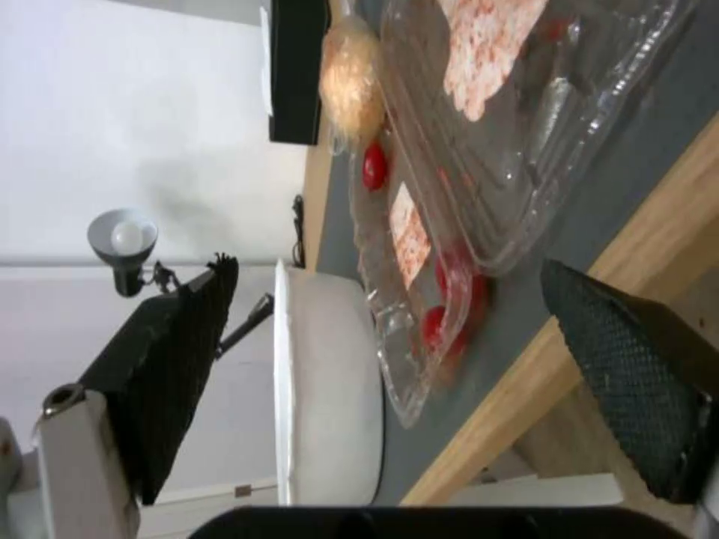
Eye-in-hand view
**Question:** What's the camera depth reading for the beige ball located at <351, 75> (cm)? Just the number.
**Answer:** 32.7

**Question:** Relative to the camera, is the white bowl located at <329, 382> nearer than the spot at pixel <491, 426>?
**Answer:** No.

**Question:** Which is closer to the camera if you compare the spot at pixel <70, 96> and the spot at pixel <55, 429>?
**Answer:** spot at pixel <55, 429>

**Question:** Quick one: depth of the spot at pixel <589, 297> (cm)? Just the number.
**Answer:** 9.8

**Question:** Quick one: depth of the spot at pixel <368, 382> (cm)? Just the number.
**Answer:** 33.9

